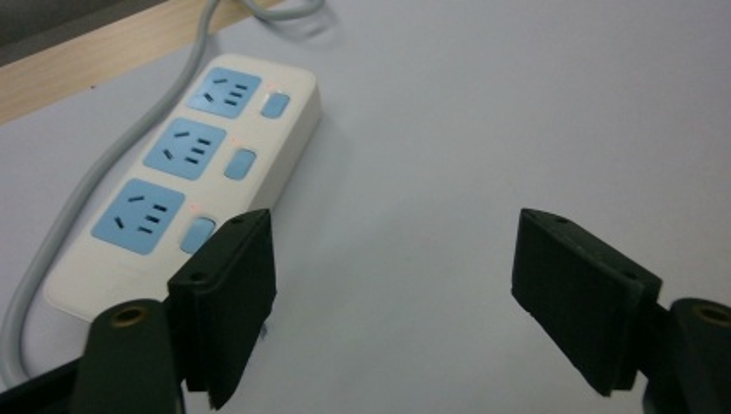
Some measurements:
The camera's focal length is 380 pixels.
Q: How far back from the lens is the power strip seen at 181,173 (centimeters)?
A: 19.0
Q: Of the two, pixel 216,83 and pixel 204,309, which one is farther back?
A: pixel 216,83
Q: At what distance from the camera does pixel 335,294 appear (centimeters)?
A: 19.1
Q: What is the distance between the camera and pixel 485,257 (centimeters)?
A: 19.8
Q: From pixel 204,309, how far is pixel 216,83 (centimeters)?
A: 18.8
Q: Please tell me the depth of pixel 507,345 as seen from the camera. [centimeters]
A: 17.8
Q: Is pixel 371,359 out past 8.3 cm from the camera?
A: Yes
Q: Tell me the distance between the camera and pixel 190,226. [centimeters]
A: 17.7
